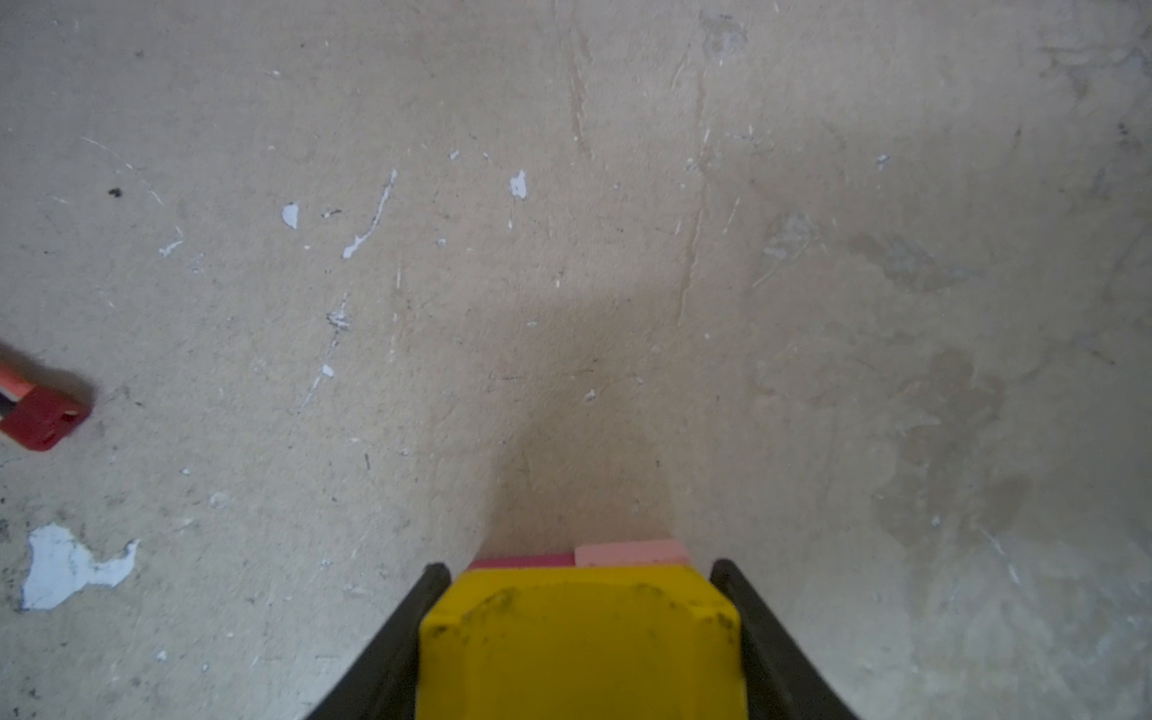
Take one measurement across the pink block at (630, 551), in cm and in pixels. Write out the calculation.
Real size: about 3.1 cm
Opposite edges: (574, 553), (685, 551)
Apparent size = sqrt((685 - 574)^2 + (553 - 551)^2) = 111 px
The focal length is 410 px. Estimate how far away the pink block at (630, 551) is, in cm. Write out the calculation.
Distance = focal length * real size / apparent size = 410 * 3.1 / 111 = 11.5 cm
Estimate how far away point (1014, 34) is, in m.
0.141
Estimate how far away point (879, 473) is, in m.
0.120
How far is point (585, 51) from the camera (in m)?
0.136
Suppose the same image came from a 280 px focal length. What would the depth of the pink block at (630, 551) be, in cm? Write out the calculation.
Distance = focal length * real size / apparent size = 280 * 3.1 / 111 = 7.8 cm
